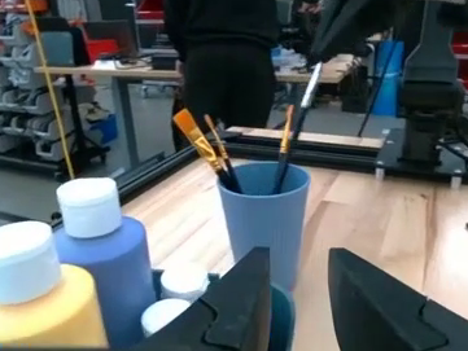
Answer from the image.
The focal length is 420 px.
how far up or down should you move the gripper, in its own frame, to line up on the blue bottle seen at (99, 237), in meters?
0.035 down
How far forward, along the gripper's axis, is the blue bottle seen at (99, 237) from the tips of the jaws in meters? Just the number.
0.092
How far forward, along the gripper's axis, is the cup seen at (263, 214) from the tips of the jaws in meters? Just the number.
0.229
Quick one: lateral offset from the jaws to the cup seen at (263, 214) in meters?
0.010 left
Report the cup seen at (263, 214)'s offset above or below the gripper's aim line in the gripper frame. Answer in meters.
0.079 down
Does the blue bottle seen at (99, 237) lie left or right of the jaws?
left
